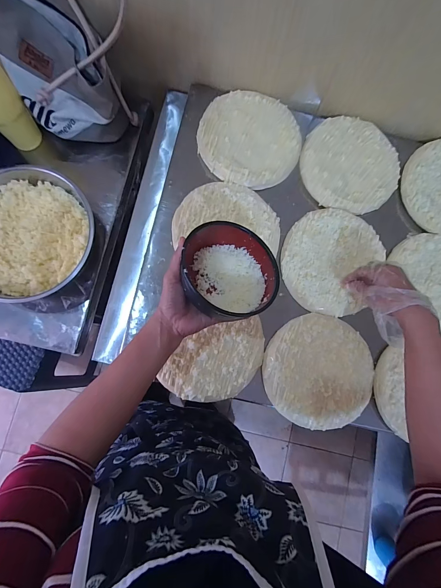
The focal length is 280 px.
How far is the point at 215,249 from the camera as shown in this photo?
1.434ft

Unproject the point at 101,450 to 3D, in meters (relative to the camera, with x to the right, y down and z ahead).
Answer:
(-0.144, 0.191, 0.320)

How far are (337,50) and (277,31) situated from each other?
0.354 ft

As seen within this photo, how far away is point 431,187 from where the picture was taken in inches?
22.80

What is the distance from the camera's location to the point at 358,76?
1.735 ft

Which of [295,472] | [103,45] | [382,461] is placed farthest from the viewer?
[295,472]

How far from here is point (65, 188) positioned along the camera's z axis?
0.583 meters

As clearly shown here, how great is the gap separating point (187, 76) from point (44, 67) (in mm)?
269

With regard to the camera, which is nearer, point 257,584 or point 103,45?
point 257,584

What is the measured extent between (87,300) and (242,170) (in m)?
0.413

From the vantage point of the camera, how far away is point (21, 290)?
1.769ft

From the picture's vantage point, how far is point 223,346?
0.490 metres

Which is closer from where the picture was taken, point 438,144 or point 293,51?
point 293,51

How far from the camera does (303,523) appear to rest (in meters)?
0.233

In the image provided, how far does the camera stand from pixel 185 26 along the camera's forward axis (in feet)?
1.696

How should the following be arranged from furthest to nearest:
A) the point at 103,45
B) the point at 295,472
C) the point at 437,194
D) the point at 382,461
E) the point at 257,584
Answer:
1. the point at 295,472
2. the point at 382,461
3. the point at 437,194
4. the point at 103,45
5. the point at 257,584

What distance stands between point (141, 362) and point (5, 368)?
664 mm

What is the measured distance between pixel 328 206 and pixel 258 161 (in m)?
0.165

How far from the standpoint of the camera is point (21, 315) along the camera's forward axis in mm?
568

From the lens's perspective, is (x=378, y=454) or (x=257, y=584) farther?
(x=378, y=454)

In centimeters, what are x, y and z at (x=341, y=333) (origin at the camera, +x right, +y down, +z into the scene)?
(22.2, 7.6, 50.8)

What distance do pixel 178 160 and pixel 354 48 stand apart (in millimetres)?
349

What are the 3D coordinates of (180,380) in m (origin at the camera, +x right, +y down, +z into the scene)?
(-0.070, 0.152, 0.465)
